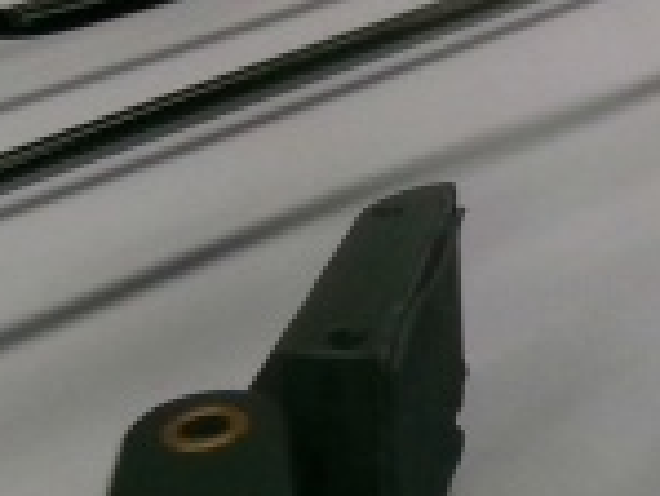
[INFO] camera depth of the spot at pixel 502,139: 6.1 inches
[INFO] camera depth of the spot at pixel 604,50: 6.4 inches
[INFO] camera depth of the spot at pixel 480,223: 5.9 inches
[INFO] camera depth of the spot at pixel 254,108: 6.4 inches
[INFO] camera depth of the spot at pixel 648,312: 5.5 inches
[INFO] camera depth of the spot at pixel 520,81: 6.3 inches
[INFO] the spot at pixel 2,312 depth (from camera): 5.9 inches
